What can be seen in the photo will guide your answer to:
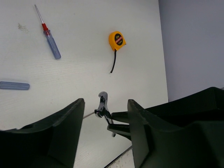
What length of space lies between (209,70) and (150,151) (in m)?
0.71

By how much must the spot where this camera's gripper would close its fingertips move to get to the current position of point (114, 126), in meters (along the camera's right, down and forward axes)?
(0.011, 0.032, 0.013)

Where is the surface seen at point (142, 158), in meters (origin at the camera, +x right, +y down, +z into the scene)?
(0.020, 0.045, 0.084)

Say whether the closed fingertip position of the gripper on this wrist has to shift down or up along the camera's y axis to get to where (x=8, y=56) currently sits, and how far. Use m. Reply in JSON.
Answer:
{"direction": "up", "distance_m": 0.077}

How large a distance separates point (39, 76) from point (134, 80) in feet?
1.12

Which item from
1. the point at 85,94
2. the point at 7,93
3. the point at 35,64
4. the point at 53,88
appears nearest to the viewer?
the point at 7,93

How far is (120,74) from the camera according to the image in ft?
1.61

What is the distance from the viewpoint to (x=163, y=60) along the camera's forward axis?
70.2 centimetres

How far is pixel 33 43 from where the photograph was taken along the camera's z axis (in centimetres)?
30.3

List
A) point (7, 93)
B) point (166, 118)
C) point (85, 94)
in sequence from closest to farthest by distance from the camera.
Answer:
point (166, 118) < point (7, 93) < point (85, 94)

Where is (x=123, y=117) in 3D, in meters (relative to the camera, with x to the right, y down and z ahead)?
(0.015, 0.038, 0.166)

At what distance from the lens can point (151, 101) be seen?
2.070 ft

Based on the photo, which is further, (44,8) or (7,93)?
(44,8)

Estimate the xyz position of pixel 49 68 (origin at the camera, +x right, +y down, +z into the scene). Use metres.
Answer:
(-0.147, -0.042, 0.327)

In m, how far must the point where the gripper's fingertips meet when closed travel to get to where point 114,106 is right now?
0.33

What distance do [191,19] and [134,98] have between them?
0.46m

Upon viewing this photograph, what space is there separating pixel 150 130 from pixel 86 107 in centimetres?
34.6

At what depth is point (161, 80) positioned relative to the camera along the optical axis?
26.98 inches

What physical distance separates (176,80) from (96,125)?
0.53 meters

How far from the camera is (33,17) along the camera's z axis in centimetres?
30.2

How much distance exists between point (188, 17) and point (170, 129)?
74.0 centimetres

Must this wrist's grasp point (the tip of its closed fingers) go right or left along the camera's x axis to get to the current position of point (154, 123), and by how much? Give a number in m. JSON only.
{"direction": "right", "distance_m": 0.032}

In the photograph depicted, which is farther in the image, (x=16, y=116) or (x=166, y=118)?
(x=16, y=116)

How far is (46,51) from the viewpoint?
322 millimetres

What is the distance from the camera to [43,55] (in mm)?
318

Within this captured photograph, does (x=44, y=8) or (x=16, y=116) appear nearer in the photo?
(x=16, y=116)

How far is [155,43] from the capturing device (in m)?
0.65
